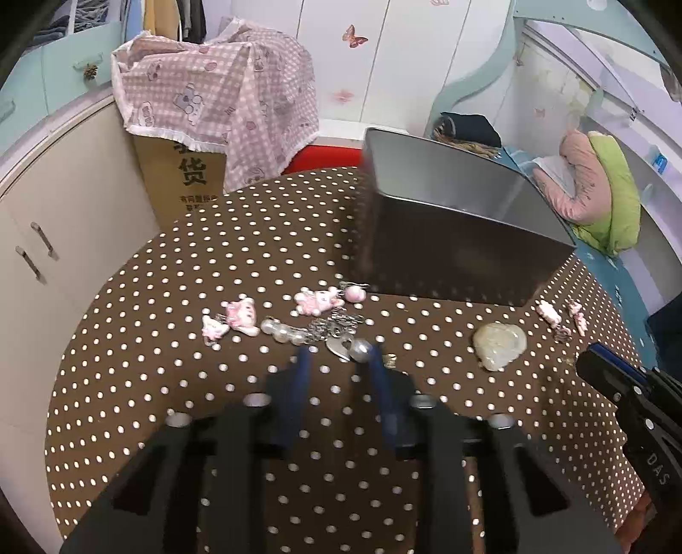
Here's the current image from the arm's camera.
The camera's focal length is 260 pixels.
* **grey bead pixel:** x=361, y=350
